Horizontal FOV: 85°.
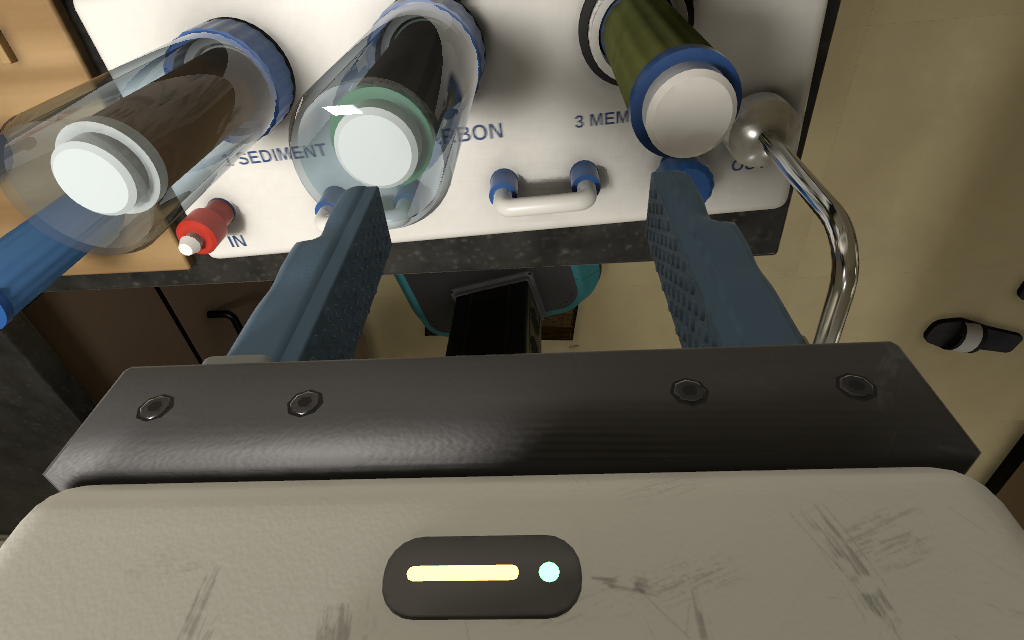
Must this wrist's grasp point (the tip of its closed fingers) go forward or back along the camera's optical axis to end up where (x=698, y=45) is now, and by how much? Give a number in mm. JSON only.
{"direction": "forward", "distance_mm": 26}

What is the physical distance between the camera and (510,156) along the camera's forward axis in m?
0.342

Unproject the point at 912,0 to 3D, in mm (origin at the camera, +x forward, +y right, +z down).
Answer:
(1065, 764, -609)

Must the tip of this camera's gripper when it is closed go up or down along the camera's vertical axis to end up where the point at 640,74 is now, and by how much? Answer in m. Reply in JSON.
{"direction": "up", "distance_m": 0.053}

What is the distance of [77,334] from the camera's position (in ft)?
2.014

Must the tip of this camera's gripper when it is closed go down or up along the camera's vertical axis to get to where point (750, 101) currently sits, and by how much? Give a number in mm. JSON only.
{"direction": "up", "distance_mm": 89}

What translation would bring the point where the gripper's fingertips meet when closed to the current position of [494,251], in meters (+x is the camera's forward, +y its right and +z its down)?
(0.279, -0.015, -0.022)

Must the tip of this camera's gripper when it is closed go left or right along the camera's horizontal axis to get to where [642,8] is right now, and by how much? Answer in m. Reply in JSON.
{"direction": "right", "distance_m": 0.057}

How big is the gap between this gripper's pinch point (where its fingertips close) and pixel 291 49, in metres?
0.225

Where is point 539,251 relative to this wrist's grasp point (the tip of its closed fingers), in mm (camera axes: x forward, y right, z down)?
(278, 21, -22)

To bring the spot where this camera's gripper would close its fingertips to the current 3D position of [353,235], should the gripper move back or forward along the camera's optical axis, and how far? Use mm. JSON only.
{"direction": "back", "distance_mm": 26}

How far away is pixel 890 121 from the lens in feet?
3.963

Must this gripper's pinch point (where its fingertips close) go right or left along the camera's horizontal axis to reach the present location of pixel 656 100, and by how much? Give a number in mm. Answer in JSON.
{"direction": "right", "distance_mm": 47}

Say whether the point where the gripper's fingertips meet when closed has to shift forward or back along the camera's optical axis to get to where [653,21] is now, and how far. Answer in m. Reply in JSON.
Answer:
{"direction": "forward", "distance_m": 0.065}

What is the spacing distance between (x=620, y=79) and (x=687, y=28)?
1.17 inches

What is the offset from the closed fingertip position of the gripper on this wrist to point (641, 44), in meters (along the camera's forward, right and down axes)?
(0.052, 0.049, -0.073)

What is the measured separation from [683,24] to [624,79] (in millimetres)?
31

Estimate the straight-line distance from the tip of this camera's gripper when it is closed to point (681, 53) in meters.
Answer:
0.083

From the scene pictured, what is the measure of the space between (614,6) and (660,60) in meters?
0.112

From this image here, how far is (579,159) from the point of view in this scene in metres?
0.342
